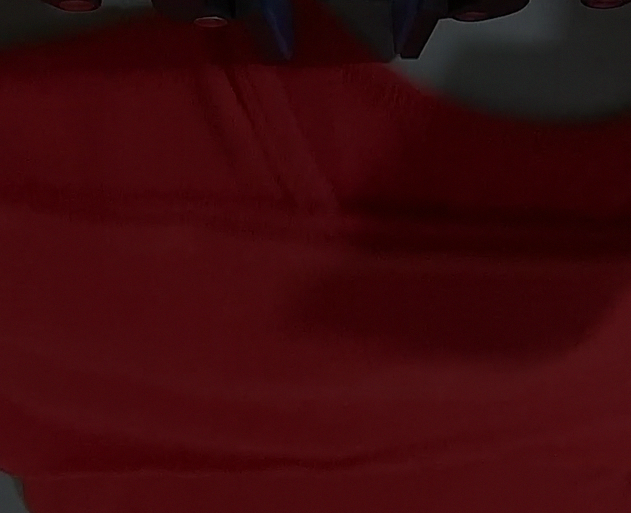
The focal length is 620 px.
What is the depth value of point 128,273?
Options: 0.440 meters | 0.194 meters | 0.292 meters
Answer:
0.194 meters
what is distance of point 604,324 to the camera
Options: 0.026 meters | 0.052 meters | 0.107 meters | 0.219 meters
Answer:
0.219 meters
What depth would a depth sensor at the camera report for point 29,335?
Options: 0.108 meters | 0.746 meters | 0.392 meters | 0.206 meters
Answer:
0.206 meters
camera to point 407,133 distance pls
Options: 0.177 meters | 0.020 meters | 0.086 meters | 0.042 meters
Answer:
0.177 meters
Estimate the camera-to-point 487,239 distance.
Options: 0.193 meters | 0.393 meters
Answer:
0.193 meters
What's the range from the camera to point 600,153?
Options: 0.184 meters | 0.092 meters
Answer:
0.184 meters
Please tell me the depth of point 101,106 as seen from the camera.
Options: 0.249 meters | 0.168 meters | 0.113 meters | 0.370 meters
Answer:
0.168 meters
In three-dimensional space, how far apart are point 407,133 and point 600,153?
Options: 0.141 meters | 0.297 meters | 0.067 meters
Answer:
0.067 meters
